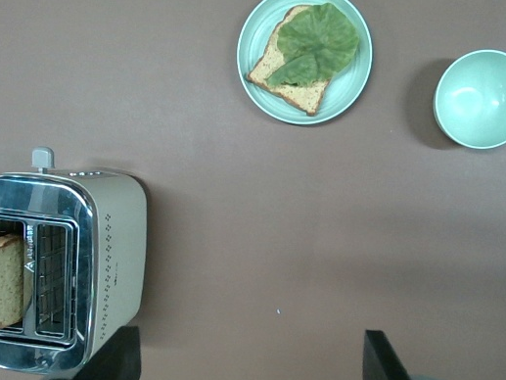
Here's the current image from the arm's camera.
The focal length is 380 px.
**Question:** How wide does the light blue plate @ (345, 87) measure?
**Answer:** 19.9 cm

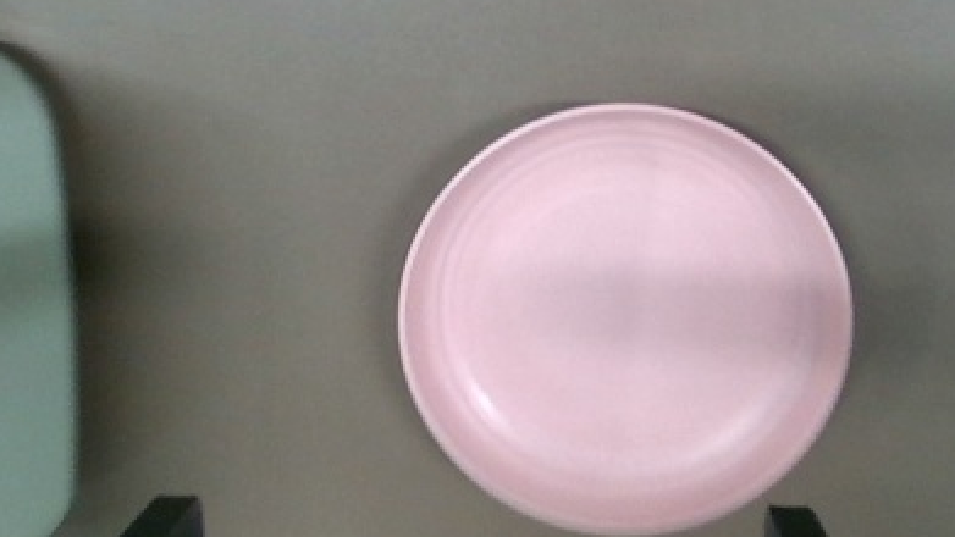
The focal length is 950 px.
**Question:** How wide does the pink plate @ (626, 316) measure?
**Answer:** 20.2 cm

